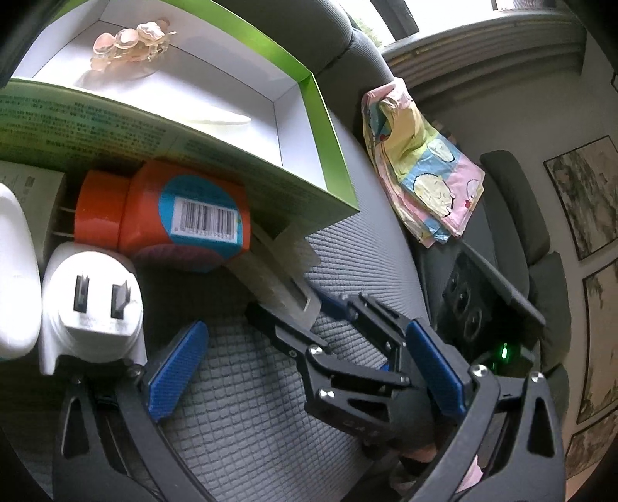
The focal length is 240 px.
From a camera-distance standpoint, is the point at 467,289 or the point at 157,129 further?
the point at 467,289

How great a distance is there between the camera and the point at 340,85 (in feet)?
1.571

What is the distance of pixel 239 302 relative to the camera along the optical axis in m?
0.148

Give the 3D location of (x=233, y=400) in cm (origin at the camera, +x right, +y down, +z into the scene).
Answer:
(-4.5, 8.9, 11.6)

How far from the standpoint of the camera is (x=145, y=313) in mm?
97

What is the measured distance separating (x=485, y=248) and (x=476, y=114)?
87.4 cm

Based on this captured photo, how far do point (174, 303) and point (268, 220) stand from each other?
0.084 m

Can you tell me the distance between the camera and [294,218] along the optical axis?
0.168m

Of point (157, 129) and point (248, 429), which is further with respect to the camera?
point (248, 429)

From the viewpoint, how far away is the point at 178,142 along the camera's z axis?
81 millimetres

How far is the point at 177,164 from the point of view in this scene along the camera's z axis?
0.295 feet

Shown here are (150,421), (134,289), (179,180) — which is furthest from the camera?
(179,180)

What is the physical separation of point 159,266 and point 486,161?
1270mm

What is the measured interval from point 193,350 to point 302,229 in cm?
12.5

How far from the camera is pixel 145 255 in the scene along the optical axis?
0.088m

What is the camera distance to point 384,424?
8.8 cm

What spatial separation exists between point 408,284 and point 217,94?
548 millimetres

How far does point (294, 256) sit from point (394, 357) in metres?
0.101

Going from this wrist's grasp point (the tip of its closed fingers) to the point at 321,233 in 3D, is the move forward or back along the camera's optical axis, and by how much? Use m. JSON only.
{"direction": "forward", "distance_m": 0.128}

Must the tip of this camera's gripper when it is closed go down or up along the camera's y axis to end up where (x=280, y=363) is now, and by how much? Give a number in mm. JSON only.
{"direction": "down", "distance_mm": 45}

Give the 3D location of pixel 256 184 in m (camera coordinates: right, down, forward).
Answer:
(-0.029, -0.036, 0.122)

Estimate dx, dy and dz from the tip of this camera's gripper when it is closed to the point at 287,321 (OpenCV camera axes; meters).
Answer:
(-0.013, 0.005, 0.001)

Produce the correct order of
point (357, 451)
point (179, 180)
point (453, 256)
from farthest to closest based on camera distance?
1. point (453, 256)
2. point (357, 451)
3. point (179, 180)

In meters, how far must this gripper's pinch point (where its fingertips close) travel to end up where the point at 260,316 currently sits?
0.030

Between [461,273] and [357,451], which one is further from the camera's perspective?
[357,451]

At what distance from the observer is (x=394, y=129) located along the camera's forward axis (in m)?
0.615

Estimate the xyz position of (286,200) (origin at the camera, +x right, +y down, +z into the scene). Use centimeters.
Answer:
(-1.4, -3.2, 14.5)
